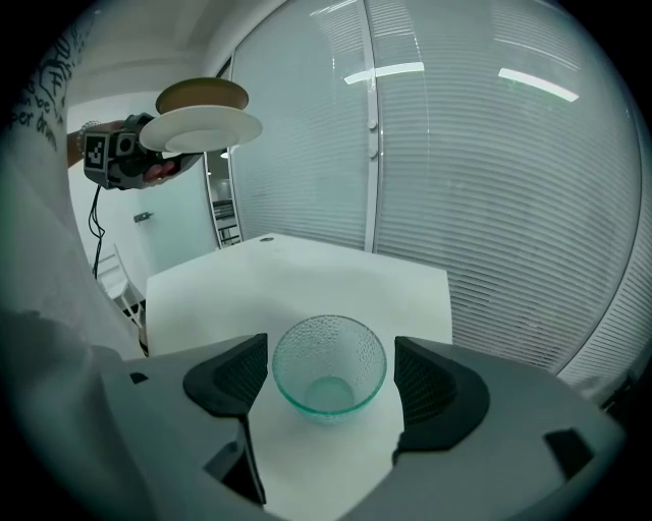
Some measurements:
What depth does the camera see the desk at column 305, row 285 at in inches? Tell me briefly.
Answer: Depth: 13.9 inches.
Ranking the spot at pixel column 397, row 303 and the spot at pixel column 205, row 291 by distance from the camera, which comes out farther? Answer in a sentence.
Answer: It's the spot at pixel column 205, row 291.
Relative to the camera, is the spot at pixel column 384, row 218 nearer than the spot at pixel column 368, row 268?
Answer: nope
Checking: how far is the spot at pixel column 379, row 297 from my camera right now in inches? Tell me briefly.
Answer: Estimated at 11.9 inches.
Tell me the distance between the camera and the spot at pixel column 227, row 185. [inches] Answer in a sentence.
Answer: That's 99.2 inches.
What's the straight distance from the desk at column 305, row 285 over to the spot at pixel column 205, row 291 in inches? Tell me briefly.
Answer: 10.3 inches
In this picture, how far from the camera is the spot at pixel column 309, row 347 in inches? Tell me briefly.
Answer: Approximately 4.0 inches.
